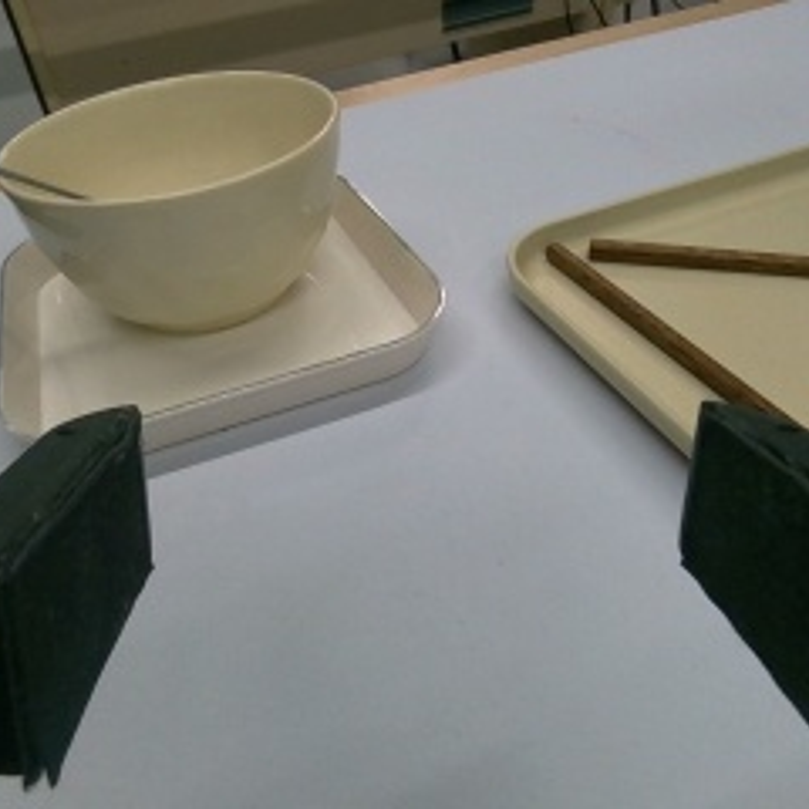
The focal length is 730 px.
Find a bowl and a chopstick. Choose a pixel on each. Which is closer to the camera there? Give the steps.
Bowl: pixel (193, 156), depth ≈ 30.8 cm
Chopstick: pixel (615, 251), depth ≈ 27.6 cm
Comparison: 27.6 < 30.8
Closer to the camera: chopstick
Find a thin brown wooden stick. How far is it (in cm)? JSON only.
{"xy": [696, 362], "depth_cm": 22.1}
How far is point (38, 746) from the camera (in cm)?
6.8
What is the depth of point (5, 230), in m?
0.36
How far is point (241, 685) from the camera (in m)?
0.17
